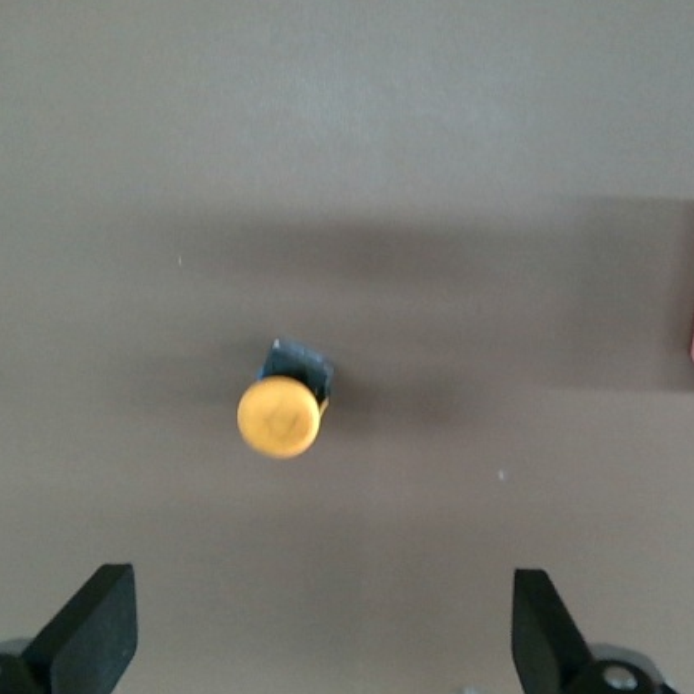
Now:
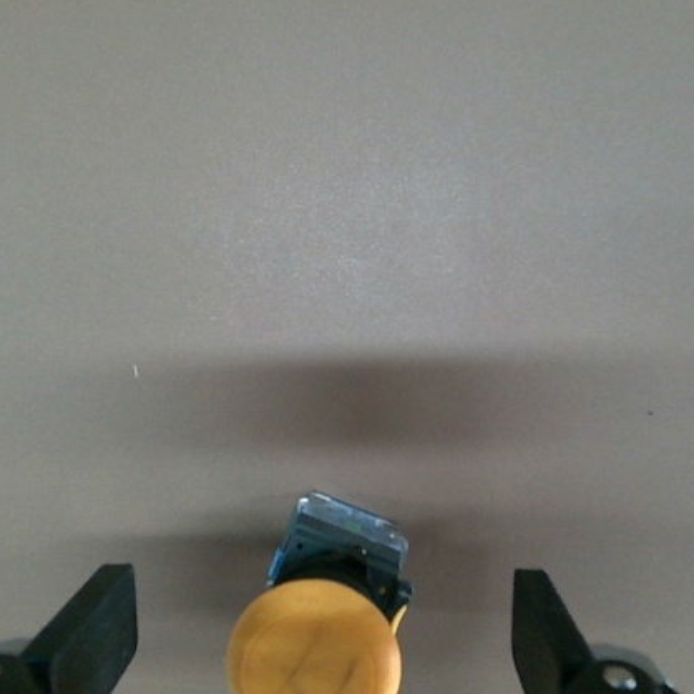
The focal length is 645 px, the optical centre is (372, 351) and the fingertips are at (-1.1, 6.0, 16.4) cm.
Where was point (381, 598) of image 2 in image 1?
[315, 392]
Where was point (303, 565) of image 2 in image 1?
[275, 373]
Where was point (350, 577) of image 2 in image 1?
[300, 381]
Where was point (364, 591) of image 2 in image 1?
[306, 388]
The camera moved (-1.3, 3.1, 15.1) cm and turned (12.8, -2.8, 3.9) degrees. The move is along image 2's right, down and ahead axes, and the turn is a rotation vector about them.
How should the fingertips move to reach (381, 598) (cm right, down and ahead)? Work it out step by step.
Match in image 1: (315, 392)
Lens distortion: small
Corrected for the turn = (315, 392) rotated by (-12.8, 2.8, -3.9) degrees = (353, 544)
Disparity in y = 544 - 598 = -54 px
Pixels from centre = 544 - 351 = 193 px
Depth = (focal length · move down - pixels from centre · move ahead) / disparity = (645 · 3.1 - 193 · 15.1) / (-54) = (1999.5 - 2914.3) / (-54) = -914.8 / (-54) = 16.9 cm
Right of the camera = (x - centre x) · depth / focal length = (381 - 372) · 16.9 / 645 = 0.2 cm
Down from the camera = (y - centre y) · depth / focal length = (598 - 351) · 16.9 / 645 = 6.5 cm
From the fingertips = (right, down, depth) - fingertips = (0.2, 6.5, 16.9) - (-1.1, 6.0, 16.4) = (1.3, 0.5, 0.5) cm
Would closing now pinch that exact spot? yes
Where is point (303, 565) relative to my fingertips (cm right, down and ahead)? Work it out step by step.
Match in image 1: (275, 373)
Lens distortion: small
Corrected for the turn = (275, 373) rotated by (-12.8, 2.8, -3.9) degrees = (311, 526)
Disparity in y = 526 - 565 = -39 px
Pixels from centre = 526 - 351 = 175 px
Depth = (focal length · move down - pixels from centre · move ahead) / disparity = (645 · 3.1 - 175 · 15.1) / (-39) = (1999.5 - 2642.5) / (-39) = -643 / (-39) = 16.5 cm
Right of the camera = (x - centre x) · depth / focal length = (303 - 372) · 16.5 / 645 = -1.8 cm
Down from the camera = (y - centre y) · depth / focal length = (565 - 351) · 16.5 / 645 = 5.5 cm
From the fingertips = (right, down, depth) - fingertips = (-1.8, 5.5, 16.5) - (-1.1, 6.0, 16.4) = (-0.7, -0.5, 0.1) cm
Would closing now pinch that exact spot? yes
